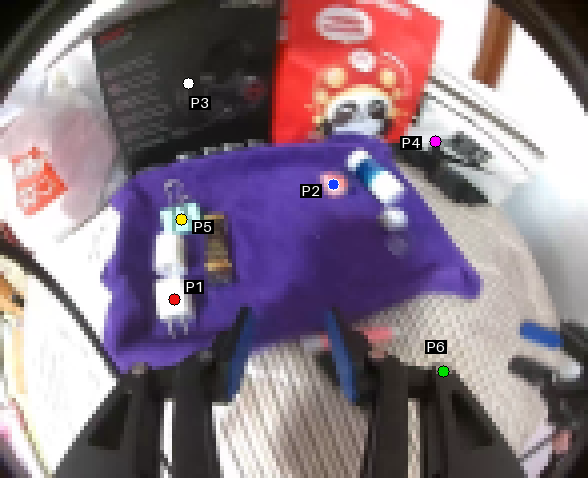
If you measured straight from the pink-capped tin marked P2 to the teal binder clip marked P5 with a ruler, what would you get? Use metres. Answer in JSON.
{"value_m": 0.169}
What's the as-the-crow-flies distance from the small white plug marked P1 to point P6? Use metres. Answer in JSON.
{"value_m": 0.173}
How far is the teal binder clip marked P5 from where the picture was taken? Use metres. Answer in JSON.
{"value_m": 0.209}
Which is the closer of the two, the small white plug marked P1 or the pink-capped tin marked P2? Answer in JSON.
{"value": "small white plug"}
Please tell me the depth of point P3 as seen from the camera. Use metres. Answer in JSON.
{"value_m": 0.179}
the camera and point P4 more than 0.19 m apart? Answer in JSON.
{"value": true}
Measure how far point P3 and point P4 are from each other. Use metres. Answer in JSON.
{"value_m": 0.381}
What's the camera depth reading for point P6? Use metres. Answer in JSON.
{"value_m": 0.061}
